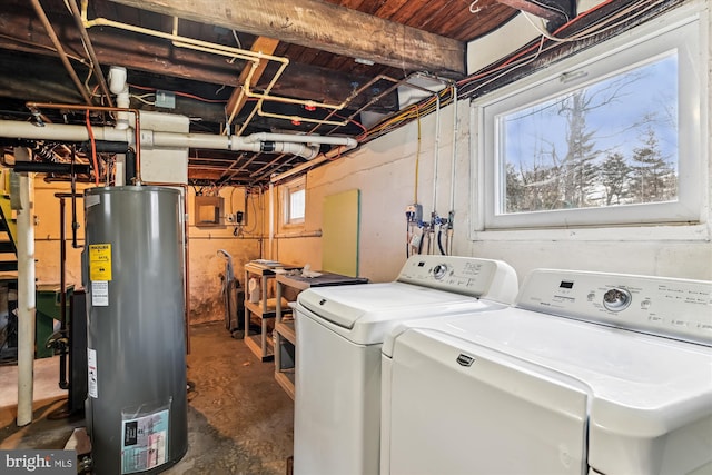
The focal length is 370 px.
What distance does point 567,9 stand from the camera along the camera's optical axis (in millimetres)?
1455

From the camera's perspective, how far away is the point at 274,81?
2002mm

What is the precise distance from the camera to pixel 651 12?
1.26 metres

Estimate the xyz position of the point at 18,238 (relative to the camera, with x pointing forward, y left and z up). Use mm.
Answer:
(2416, 2212, -7)

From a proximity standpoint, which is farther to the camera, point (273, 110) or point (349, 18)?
point (273, 110)

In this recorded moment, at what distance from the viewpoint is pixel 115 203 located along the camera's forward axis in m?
1.86

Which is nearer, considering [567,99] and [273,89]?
[567,99]

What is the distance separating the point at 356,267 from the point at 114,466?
1.98m

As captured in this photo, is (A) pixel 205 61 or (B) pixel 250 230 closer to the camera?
(A) pixel 205 61

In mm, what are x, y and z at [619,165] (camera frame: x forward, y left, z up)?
(1420, -1013, 278)

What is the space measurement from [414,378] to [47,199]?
18.5 ft

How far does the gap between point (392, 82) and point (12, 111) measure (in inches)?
99.3

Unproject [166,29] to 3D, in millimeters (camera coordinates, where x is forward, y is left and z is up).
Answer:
(1860, 957, 1050)

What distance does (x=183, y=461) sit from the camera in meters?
2.09

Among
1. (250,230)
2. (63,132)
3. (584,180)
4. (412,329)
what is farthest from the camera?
(250,230)

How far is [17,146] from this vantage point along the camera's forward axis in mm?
2902

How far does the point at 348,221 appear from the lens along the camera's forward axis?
10.6ft

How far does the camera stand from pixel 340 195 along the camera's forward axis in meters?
3.37

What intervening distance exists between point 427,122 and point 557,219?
106 centimetres

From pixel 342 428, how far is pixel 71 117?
10.3 feet

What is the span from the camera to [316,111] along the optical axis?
2.98 m

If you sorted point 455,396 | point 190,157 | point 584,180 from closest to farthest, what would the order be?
point 455,396, point 584,180, point 190,157

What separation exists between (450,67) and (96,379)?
2.47 metres
